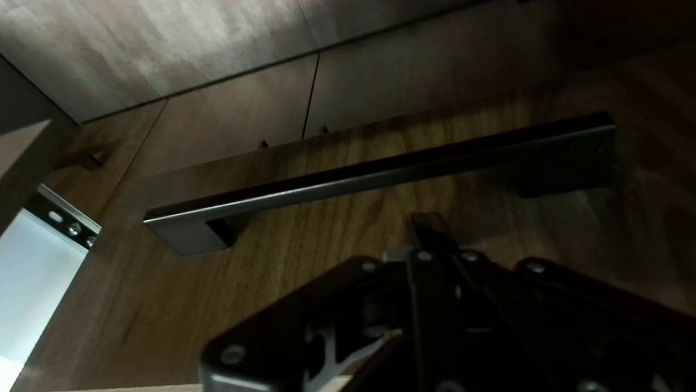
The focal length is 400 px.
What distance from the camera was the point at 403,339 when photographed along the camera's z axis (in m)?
0.094

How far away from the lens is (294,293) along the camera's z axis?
10.6 cm

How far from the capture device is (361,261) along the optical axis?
0.122m

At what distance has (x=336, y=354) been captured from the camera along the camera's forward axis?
11.0 centimetres

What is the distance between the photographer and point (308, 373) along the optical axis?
0.303 feet

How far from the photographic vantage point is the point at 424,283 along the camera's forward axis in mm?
107

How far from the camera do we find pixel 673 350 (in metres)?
0.091
